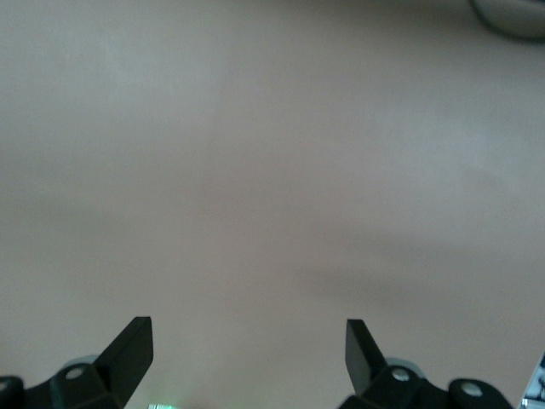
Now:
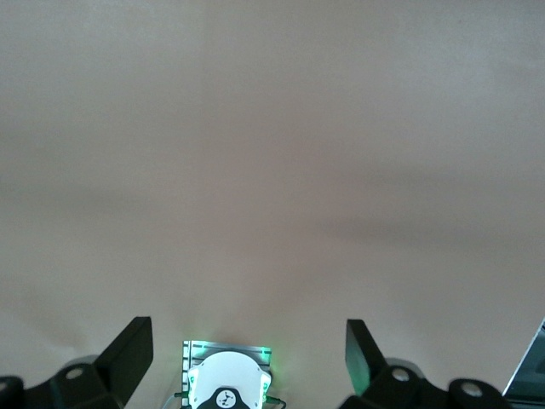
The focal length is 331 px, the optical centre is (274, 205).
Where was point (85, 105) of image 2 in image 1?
[96, 162]
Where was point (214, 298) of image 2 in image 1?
[187, 361]
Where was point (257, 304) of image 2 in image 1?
[230, 371]
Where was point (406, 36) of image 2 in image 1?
[389, 138]
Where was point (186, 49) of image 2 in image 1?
[197, 126]
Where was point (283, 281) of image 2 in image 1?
[258, 350]
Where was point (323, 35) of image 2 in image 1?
[318, 129]
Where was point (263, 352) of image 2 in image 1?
out of view
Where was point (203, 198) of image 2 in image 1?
[191, 259]
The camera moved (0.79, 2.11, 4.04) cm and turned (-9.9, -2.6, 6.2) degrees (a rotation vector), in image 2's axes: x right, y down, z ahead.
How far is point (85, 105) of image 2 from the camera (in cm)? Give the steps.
In image 1: (96, 162)
Lens distortion: small
With the camera's turn undone = (96, 162) rotated by (9.9, 2.6, -6.2) degrees = (103, 123)
Shift in x = 103 - 85 = 18 px
Pixels from centre = 103 - 274 = -171 px
Depth = (focal length * move right - pixels from centre * move ahead) / shift = (331 * 0.79 - (-171) * 4.04) / 18 = (261.49 - (-690.84)) / 18 = 952.33 / 18 = 52.9 cm
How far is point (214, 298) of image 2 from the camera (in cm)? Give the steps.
In image 1: (187, 361)
Lens distortion: small
With the camera's turn undone = (187, 361) rotated by (9.9, 2.6, -6.2) degrees = (221, 302)
Shift in x = 221 - 214 = 7 px, too small to triangulate
Depth by eye ≈ 67.8 cm
